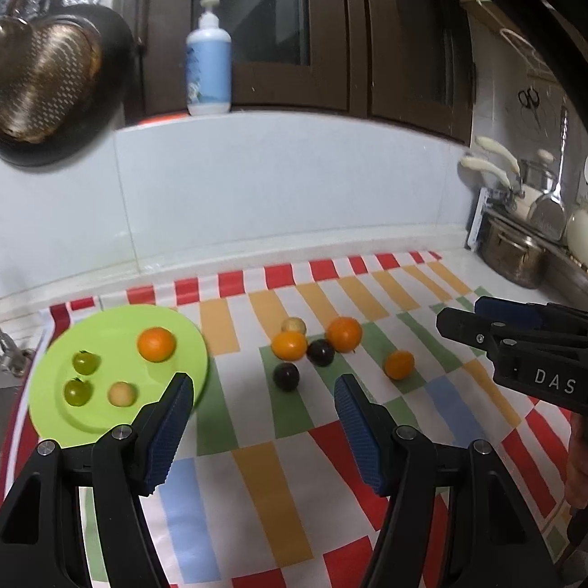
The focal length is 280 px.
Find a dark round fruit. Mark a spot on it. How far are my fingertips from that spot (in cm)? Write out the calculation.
Where the fingertips would meet: at (263, 379), depth ≈ 13.1 cm
Dark round fruit: at (285, 374), depth ≈ 25.5 cm
Forward = object depth − fingertip depth = 25.5 − 13.1 = 12.4 cm
Right of the fingertips ≈ 2.1 cm
Down from the fingertips ≈ 2.8 cm
Straight-line distance = √(forward² + right² + down²) = √(12.4² + 2.1² + 2.8²) = 12.9 cm
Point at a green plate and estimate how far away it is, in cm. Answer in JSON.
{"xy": [109, 334], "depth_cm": 31.4}
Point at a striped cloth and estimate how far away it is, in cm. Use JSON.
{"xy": [263, 499], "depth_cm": 17.6}
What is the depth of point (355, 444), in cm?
8.6
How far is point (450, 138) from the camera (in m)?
0.45
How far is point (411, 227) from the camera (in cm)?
48.2
